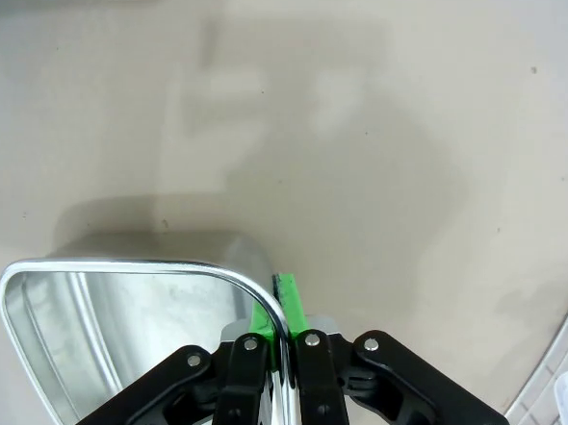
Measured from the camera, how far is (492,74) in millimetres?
137

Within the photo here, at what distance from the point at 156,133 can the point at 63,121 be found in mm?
52

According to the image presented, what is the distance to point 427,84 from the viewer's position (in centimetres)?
14.0

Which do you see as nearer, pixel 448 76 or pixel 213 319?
pixel 448 76

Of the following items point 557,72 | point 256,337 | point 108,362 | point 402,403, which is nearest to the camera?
point 402,403

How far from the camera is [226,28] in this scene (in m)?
0.134

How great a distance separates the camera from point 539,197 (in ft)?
0.507

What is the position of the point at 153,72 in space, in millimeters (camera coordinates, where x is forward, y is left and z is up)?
(139, 57, 62)

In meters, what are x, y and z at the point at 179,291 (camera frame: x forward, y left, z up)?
(0.170, 0.053, -0.040)

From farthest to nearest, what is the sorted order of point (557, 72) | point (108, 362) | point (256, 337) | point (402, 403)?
point (108, 362) → point (557, 72) → point (256, 337) → point (402, 403)

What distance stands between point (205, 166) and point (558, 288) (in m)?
0.222

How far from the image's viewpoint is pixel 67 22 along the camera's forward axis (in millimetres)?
129

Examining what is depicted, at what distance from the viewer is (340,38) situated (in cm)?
13.5

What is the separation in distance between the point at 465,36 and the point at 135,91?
15.2 cm

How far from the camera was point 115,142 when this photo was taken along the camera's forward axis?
0.487 ft

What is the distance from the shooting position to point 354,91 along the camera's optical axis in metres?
0.142

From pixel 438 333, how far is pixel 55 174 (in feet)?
0.740

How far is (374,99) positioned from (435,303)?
111mm

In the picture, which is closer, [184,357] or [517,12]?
[184,357]

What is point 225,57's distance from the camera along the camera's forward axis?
5.41 inches

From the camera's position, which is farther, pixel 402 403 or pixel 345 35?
pixel 345 35

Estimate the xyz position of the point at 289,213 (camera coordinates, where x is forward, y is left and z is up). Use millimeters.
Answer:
(158, -2, -1)

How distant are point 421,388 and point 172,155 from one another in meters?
0.133
